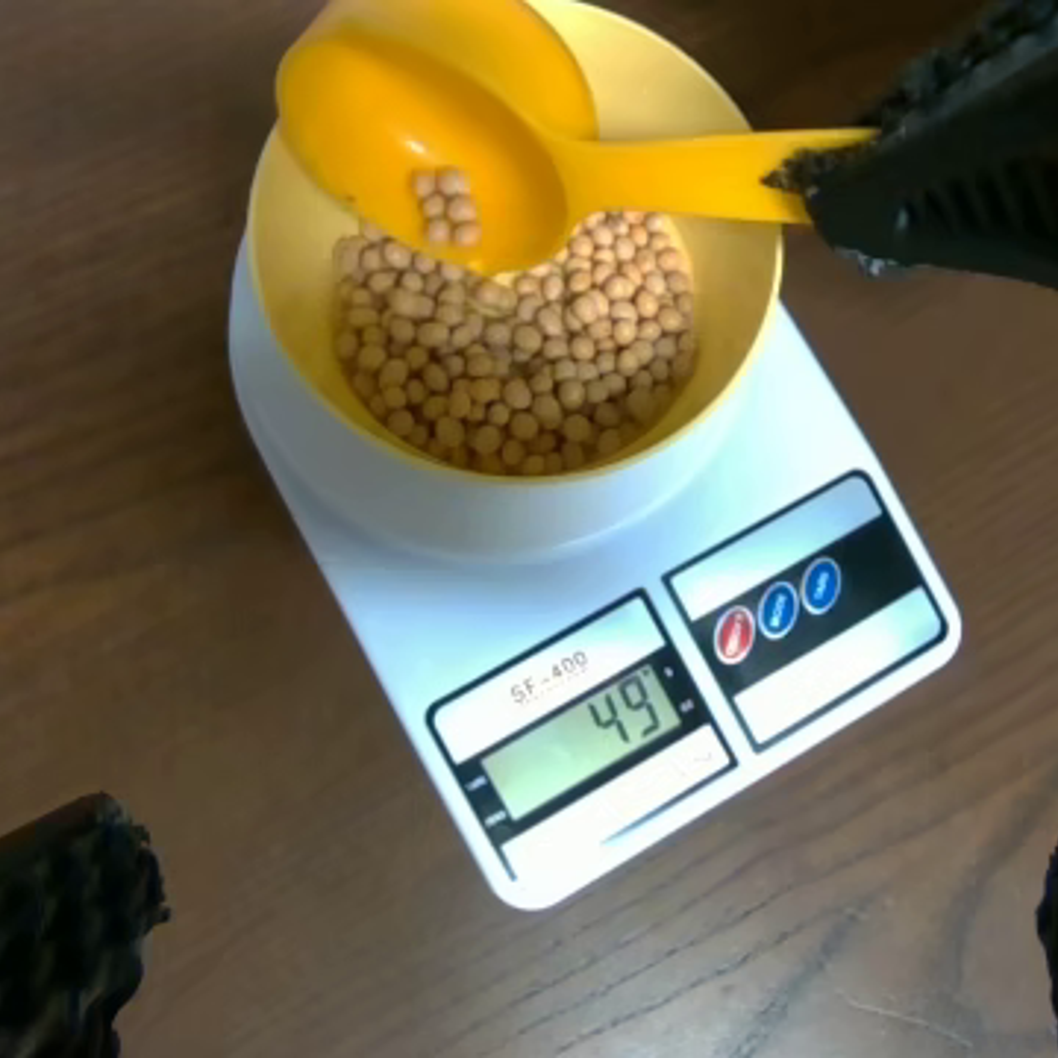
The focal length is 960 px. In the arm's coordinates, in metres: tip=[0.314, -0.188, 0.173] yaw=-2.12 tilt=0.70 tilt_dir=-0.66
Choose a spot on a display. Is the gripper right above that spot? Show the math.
Display: at (598, 715)
Going straight down, the gripper lands at: (541, 803)
Gap right in the image ≈ 0.014 m
Gap up in the image ≈ 0.023 m
Image right, in the arm's axes = (cos(yaw), sin(yaw)) = (cos(-2.12), sin(-2.12)) = (-0.522, -0.853)
Image up, in the arm's axes = (-sin(yaw), cos(yaw)) = (0.853, -0.522)
Move = gap right · image right + gap up · image up = 0.014 · (-0.522, -0.853) + 0.023 · (0.853, -0.522) = (0.012, -0.024) m
Target = tip + move = (0.314, -0.188) + (0.012, -0.024) = (0.326, -0.212) m
Length of the move = √(0.012² + (-0.024)²) = 0.027 m
Lined up (within 0.02 m)? 0.027 ≥ 0.02, so no
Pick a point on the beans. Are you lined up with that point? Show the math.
Beans: at (527, 336)
Going straight down, the gripper lands at: (541, 803)
Gap right in the image ≈ -0.007 m
Gap up in the image ≈ 0.113 m
Image right, in the arm's axes = (cos(yaw), sin(yaw)) = (cos(-2.12), sin(-2.12)) = (-0.522, -0.853)
Image up, in the arm's axes = (-sin(yaw), cos(yaw)) = (0.853, -0.522)
Move = gap right · image right + gap up · image up = -0.007 · (-0.522, -0.853) + 0.113 · (0.853, -0.522) = (0.100, -0.053) m
Target = tip + move = (0.314, -0.188) + (0.100, -0.053) = (0.414, -0.241) m
Length of the move = √(0.100² + (-0.053)²) = 0.113 m
Lined up (within 0.02 m)? 0.113 ≥ 0.02, so no
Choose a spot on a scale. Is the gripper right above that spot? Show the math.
Scale: at (539, 574)
Going straight down, the gripper lands at: (541, 803)
Gap right in the image ≈ -0.002 m
Gap up in the image ≈ 0.059 m
Image right, in the arm's axes = (cos(yaw), sin(yaw)) = (cos(-2.12), sin(-2.12)) = (-0.522, -0.853)
Image up, in the arm's axes = (-sin(yaw), cos(yaw)) = (0.853, -0.522)
Move = gap right · image right + gap up · image up = -0.002 · (-0.522, -0.853) + 0.059 · (0.853, -0.522) = (0.051, -0.029) m
Target = tip + move = (0.314, -0.188) + (0.051, -0.029) = (0.365, -0.217) m
Length of the move = √(0.051² + (-0.029)²) = 0.059 m
Lined up (within 0.02 m)? 0.059 ≥ 0.02, so no
